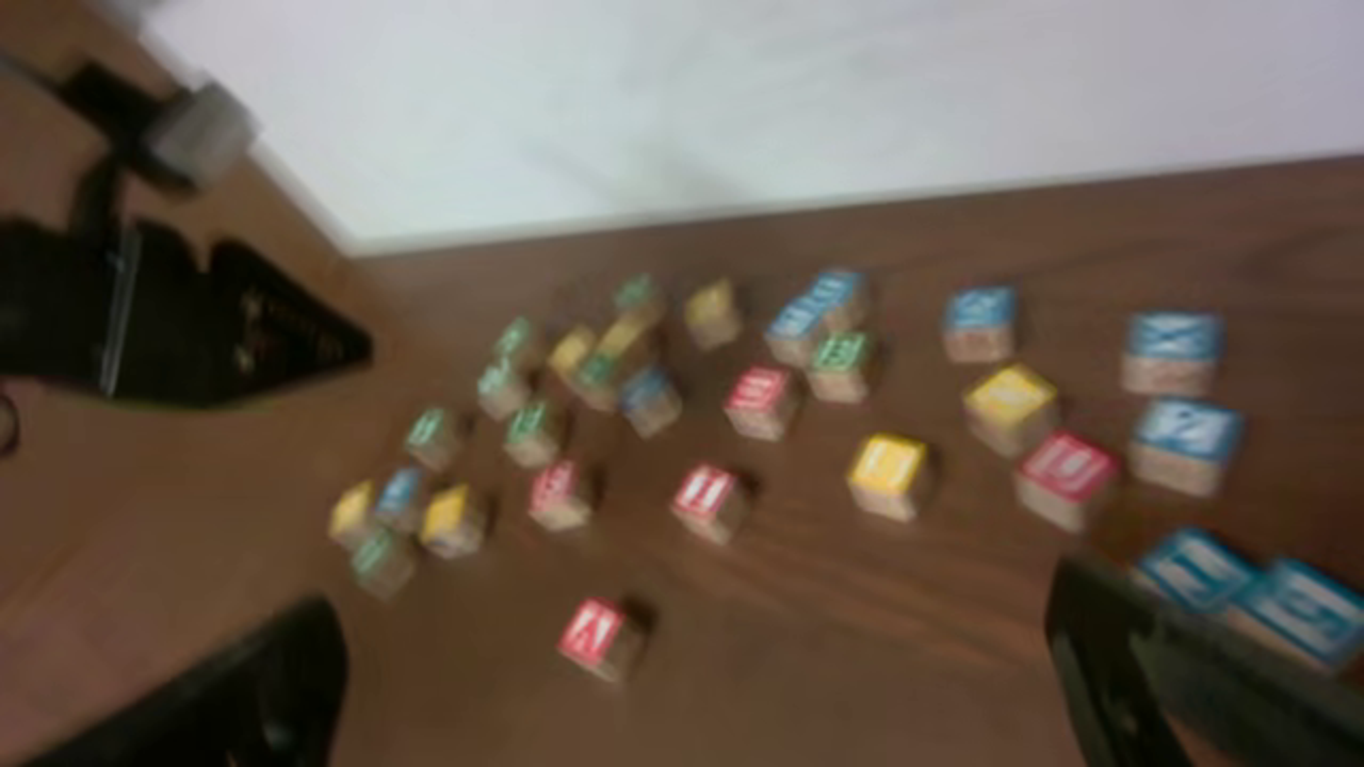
Operator: To reach the yellow block located at x=887, y=465, does the blue block located at x=1196, y=572 need to go left or right, judging by the image?
Robot: left
Operator: In the robot's view, is the yellow block located at x=887, y=465 wider than 5 cm?
Robot: nope
